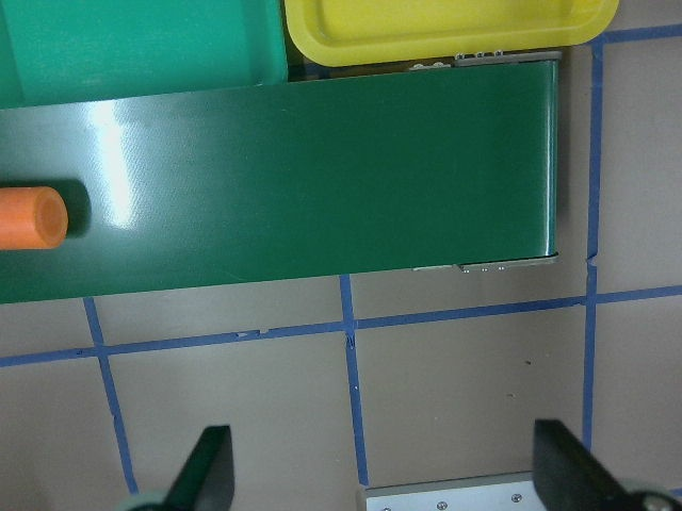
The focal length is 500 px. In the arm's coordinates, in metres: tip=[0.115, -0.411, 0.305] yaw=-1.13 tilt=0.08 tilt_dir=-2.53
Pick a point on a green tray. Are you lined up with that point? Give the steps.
Green tray: at (67, 50)
Going straight down, the gripper lands at: (354, 270)
Offset right in the picture ≈ -0.236 m
Offset up in the picture ≈ 0.185 m
Picture right, in the arm's axes = (cos(yaw), sin(yaw)) = (cos(-1.13), sin(-1.13)) = (0.427, -0.904)
Picture up, in the arm's axes = (-sin(yaw), cos(yaw)) = (0.904, 0.427)
Move = offset right × picture right + offset up × picture up = -0.236 × (0.427, -0.904) + 0.185 × (0.904, 0.427) = (0.066, 0.292) m
Target = tip + move = (0.115, -0.411) + (0.066, 0.292) = (0.181, -0.119) m
Length of the move = √(0.066² + 0.292²) = 0.299 m
Lined up (within 0.02 m)? 0.299 ≥ 0.02, so no
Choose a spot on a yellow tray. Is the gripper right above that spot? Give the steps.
Yellow tray: at (337, 32)
Going straight down, the gripper lands at: (354, 270)
Offset right in the picture ≈ -0.008 m
Offset up in the picture ≈ 0.194 m
Picture right, in the arm's axes = (cos(yaw), sin(yaw)) = (cos(-1.13), sin(-1.13)) = (0.427, -0.904)
Picture up, in the arm's axes = (-sin(yaw), cos(yaw)) = (0.904, 0.427)
Move = offset right × picture right + offset up × picture up = -0.008 × (0.427, -0.904) + 0.194 × (0.904, 0.427) = (0.172, 0.090) m
Target = tip + move = (0.115, -0.411) + (0.172, 0.090) = (0.287, -0.321) m
Length of the move = √(0.172² + 0.090²) = 0.194 m
Lined up (within 0.02 m)? 0.194 ≥ 0.02, so no
